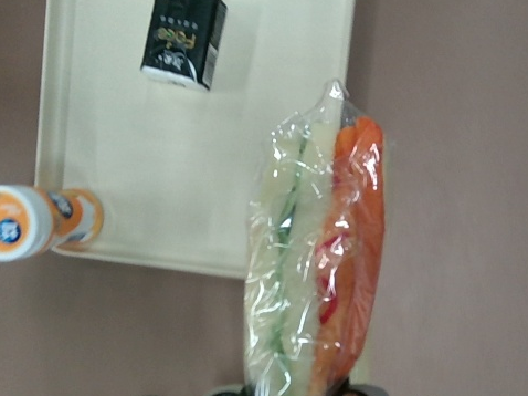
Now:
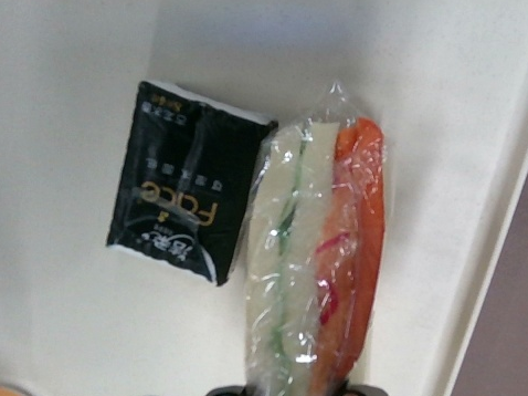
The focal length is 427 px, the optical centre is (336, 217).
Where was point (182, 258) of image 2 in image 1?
[179, 68]
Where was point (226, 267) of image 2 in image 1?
[201, 69]
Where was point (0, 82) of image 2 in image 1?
[89, 7]
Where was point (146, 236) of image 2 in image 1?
[160, 57]
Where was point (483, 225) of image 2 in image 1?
[344, 50]
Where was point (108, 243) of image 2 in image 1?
[141, 67]
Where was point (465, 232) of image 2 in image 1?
[335, 55]
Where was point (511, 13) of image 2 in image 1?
out of view
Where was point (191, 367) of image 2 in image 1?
[188, 162]
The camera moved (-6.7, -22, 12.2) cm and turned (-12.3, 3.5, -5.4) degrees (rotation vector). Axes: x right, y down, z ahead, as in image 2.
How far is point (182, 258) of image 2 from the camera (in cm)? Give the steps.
Same point in image 1: (179, 68)
Lens distortion: small
With the camera's turn undone = (179, 68) rotated by (12.3, -3.5, 5.4) degrees = (150, -69)
Shift in y = -69 - 258 = -327 px
Pixels from centre = -69 - 217 = -286 px
Depth = (focal length * move down - pixels from centre * move ahead) / shift = (427 * (-22) - (-286) * 12.2) / (-327) = (-9394 - (-3489.2)) / (-327) = -5904.8 / (-327) = 18.1 cm
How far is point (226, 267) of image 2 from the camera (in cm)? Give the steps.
Same point in image 1: (201, 69)
Lens distortion: small
With the camera's turn undone = (201, 69) rotated by (12.3, -3.5, 5.4) degrees = (176, -64)
Shift in y = -64 - 267 = -331 px
Pixels from centre = -64 - 217 = -281 px
Depth = (focal length * move down - pixels from centre * move ahead) / shift = (427 * (-22) - (-281) * 12.2) / (-331) = (-9394 - (-3428.2)) / (-331) = -5965.8 / (-331) = 18.0 cm
